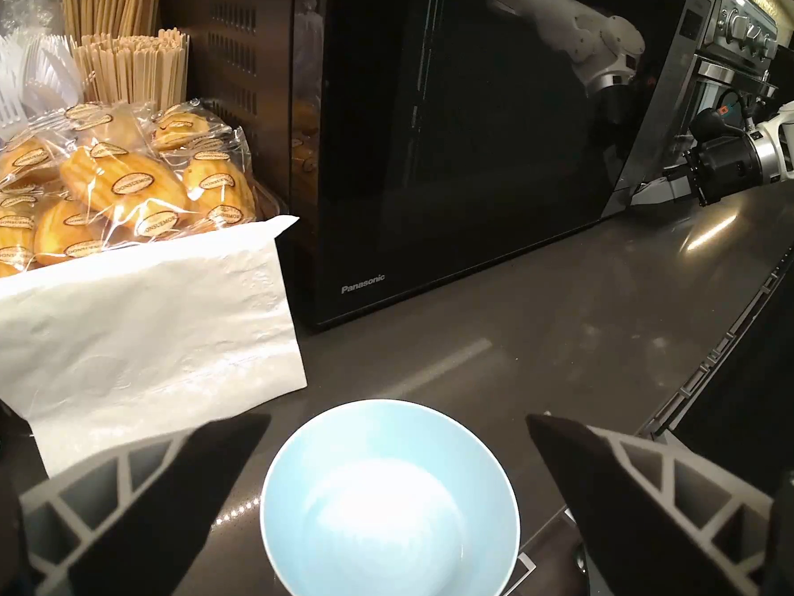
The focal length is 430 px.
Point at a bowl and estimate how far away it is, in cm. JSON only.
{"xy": [390, 520], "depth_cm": 22.9}
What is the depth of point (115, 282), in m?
0.194
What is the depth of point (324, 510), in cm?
22.8
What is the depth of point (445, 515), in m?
0.233
